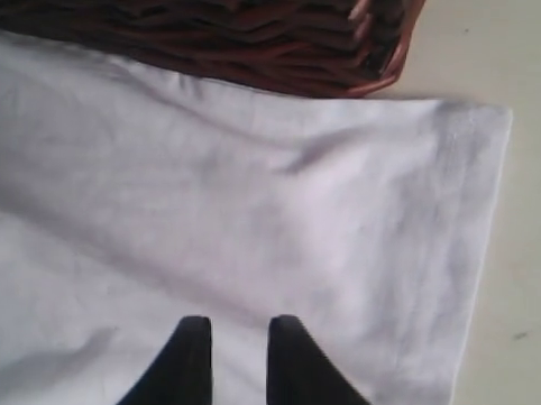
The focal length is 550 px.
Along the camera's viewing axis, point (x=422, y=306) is 21.5 centimeters out.
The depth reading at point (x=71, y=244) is 25.2 centimeters.
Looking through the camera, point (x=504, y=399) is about 20.4 centimeters away.
